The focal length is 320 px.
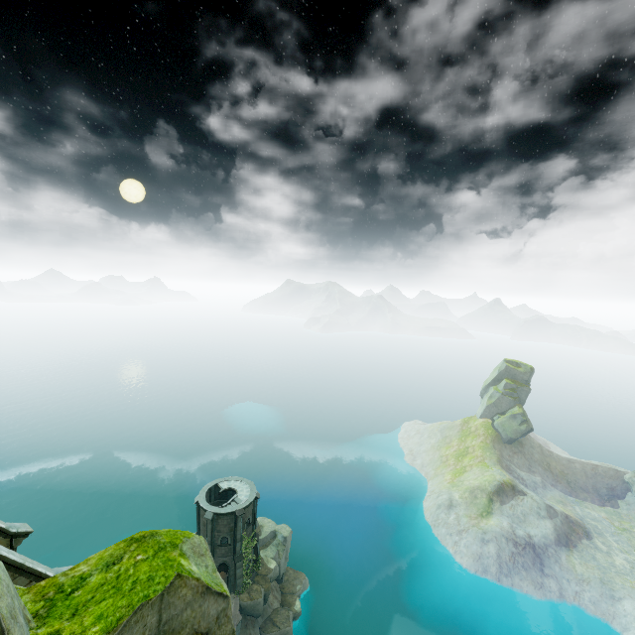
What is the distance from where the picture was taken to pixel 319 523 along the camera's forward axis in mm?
66438

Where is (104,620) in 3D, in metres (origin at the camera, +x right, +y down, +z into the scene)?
(-2.14, 3.05, 3.20)

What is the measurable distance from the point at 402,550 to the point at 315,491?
26.1m

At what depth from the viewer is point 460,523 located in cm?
5300

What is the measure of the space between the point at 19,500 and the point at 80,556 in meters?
32.8

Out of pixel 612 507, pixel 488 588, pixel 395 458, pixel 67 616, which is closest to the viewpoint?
pixel 67 616

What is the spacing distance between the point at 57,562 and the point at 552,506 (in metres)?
80.9

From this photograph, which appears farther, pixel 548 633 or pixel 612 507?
pixel 612 507

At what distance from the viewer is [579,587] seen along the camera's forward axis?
144 feet

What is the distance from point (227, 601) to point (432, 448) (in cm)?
8294

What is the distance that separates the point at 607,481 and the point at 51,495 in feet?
390

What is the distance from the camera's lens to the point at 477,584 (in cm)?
4562

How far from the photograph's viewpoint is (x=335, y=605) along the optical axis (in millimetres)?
46719

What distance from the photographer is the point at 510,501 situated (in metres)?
54.0

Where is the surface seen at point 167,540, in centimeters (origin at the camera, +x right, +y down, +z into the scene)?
(-206, 305, 435)

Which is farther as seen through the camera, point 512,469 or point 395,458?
point 395,458

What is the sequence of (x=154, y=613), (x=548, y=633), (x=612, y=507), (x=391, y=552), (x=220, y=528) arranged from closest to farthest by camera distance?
(x=154, y=613), (x=220, y=528), (x=548, y=633), (x=391, y=552), (x=612, y=507)

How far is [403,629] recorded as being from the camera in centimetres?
4375

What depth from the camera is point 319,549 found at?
59.0 m

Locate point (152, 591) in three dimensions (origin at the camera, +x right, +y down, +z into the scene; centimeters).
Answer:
(-187, 311, 360)

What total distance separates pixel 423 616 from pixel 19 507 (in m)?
82.2

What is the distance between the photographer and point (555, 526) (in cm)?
5041

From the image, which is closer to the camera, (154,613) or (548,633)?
(154,613)
